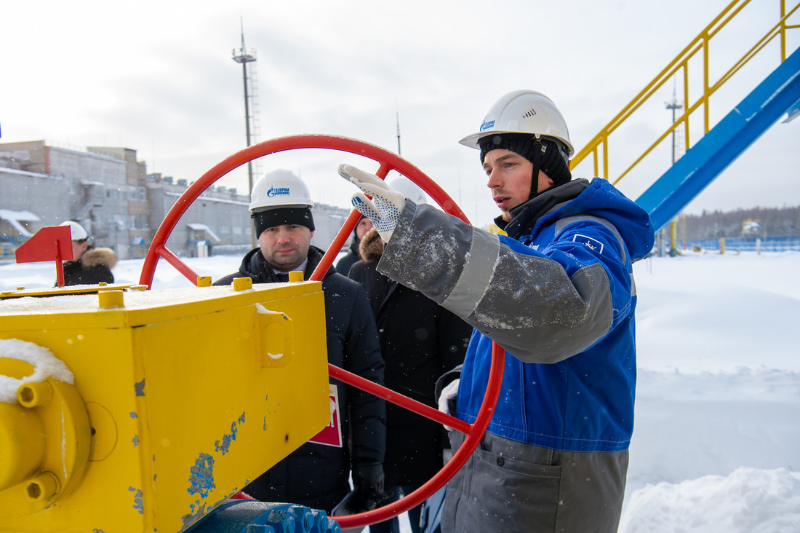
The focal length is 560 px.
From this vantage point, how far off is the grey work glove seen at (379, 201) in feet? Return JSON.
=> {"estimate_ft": 3.7}
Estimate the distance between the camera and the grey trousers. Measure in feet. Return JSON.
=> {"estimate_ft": 4.5}
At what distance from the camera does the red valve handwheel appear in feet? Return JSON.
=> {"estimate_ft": 4.8}
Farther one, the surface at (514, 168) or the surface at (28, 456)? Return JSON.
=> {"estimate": "surface at (514, 168)"}
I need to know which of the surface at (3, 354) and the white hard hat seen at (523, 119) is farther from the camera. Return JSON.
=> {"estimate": "white hard hat seen at (523, 119)"}
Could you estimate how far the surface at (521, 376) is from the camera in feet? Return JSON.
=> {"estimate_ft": 4.6}
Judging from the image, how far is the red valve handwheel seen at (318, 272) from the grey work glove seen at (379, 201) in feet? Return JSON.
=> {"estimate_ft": 1.3}
